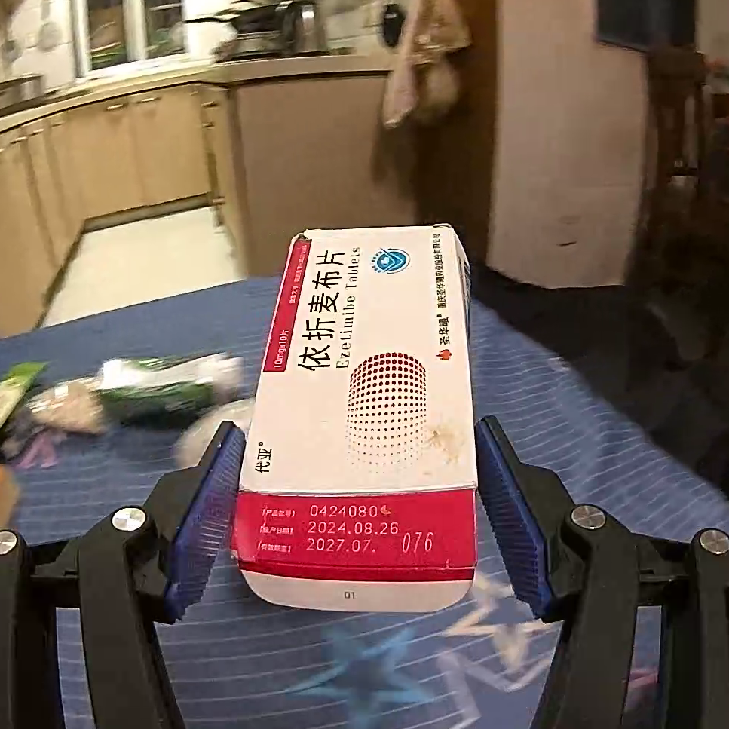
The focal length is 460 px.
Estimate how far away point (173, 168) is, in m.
2.403
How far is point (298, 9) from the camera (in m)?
1.256
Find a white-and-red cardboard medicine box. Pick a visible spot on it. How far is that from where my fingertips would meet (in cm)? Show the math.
Where the fingertips would meet: pixel (355, 424), depth ~ 13.1 cm
White-and-red cardboard medicine box: pixel (365, 416), depth ~ 11.4 cm
Forward = object depth - fingertip depth = 11.4 - 13.1 = -1.7 cm
Right of the fingertips ~ 0.2 cm
Down from the fingertips ~ -0.6 cm
Straight-line distance = sqrt(forward**2 + right**2 + down**2) = sqrt((-1.7)**2 + 0.2**2 + (-0.6)**2) = 1.8 cm
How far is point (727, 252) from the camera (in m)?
0.983
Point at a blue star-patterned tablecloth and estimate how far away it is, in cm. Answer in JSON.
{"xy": [281, 679], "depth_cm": 18.6}
